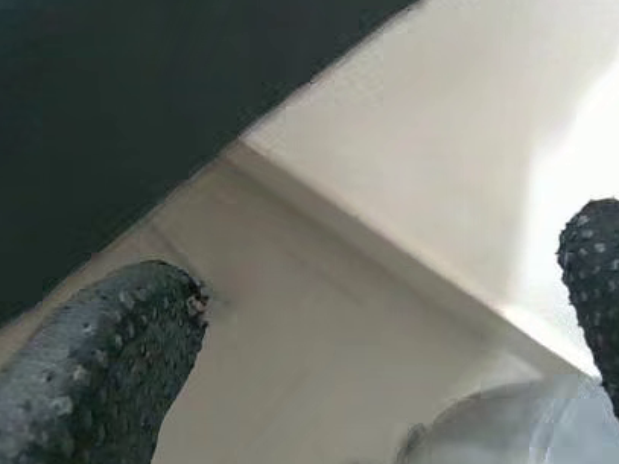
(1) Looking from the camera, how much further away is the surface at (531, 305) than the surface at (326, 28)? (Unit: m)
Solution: 0.574
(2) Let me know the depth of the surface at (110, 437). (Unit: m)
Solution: 0.071
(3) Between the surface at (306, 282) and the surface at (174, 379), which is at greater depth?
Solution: surface at (306, 282)
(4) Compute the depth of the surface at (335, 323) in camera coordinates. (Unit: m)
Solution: 0.900
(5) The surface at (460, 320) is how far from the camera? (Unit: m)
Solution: 0.919
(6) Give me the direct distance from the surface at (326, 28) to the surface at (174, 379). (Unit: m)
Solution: 0.234
